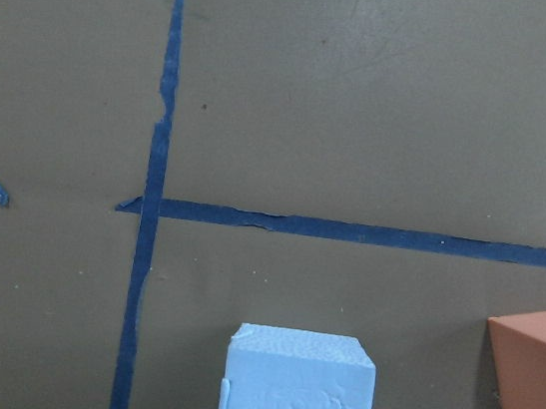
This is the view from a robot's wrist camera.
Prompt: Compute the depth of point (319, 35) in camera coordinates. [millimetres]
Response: Roughly 243 millimetres.

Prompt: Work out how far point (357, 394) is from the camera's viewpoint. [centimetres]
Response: Roughly 17.6 centimetres.

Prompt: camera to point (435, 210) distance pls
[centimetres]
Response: Roughly 23.5 centimetres.

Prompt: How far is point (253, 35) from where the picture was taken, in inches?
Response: Roughly 9.6 inches.

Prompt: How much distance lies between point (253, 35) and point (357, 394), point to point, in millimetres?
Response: Roughly 182 millimetres.

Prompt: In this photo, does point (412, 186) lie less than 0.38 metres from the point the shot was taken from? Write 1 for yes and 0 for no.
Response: 1

